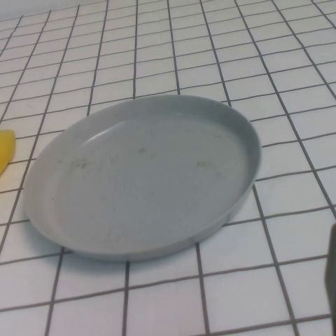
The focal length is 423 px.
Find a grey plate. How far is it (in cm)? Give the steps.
Pixel: (142, 176)
Edges: (24, 211), (261, 147)
Apparent size = √((261 − 24)² + (211 − 147)²) = 245 px
Actual size ≈ 18.8 cm
Depth = focal length × actual size ÷ apparent size = 423 × 18.8 ÷ 245 = 32.5 cm
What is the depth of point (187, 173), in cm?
34.8
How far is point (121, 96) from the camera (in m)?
0.464
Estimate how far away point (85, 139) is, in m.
0.400
